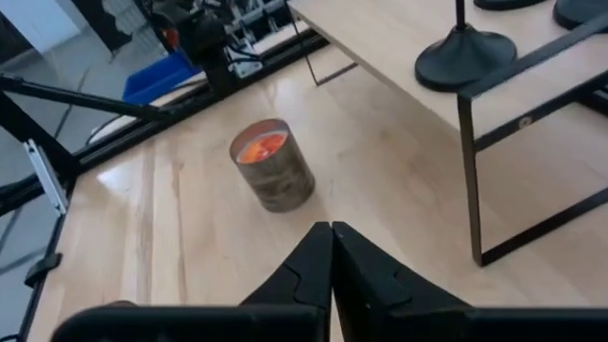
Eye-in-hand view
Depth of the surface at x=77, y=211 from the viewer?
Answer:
60.6 centimeters
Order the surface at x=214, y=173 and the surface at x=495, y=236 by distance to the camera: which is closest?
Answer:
the surface at x=495, y=236
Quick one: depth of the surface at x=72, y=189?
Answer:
67.1 centimeters
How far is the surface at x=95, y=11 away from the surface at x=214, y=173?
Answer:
434.0 centimeters
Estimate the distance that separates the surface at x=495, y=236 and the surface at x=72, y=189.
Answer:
72.9 centimeters
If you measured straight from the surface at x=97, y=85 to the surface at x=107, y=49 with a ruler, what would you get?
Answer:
62.3 centimeters
